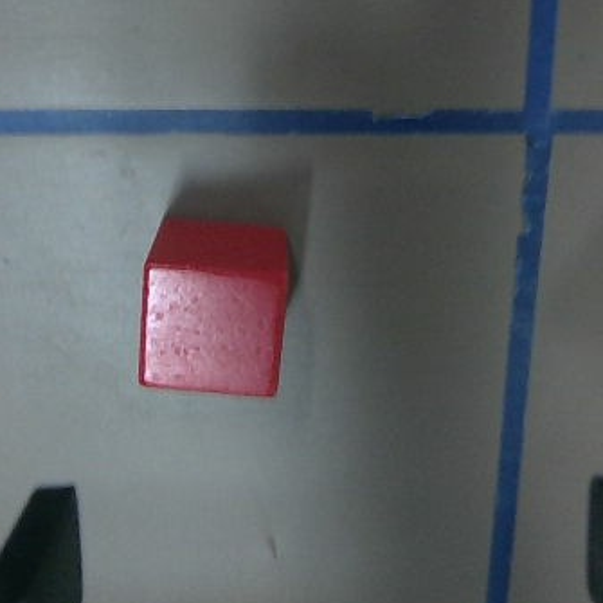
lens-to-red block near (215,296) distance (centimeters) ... 30.1
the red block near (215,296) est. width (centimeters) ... 5.2
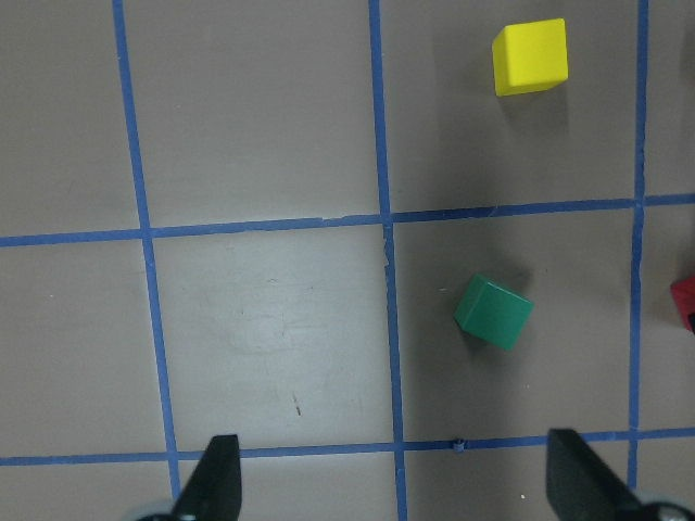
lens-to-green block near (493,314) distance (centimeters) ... 47.1
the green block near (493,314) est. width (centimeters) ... 6.1
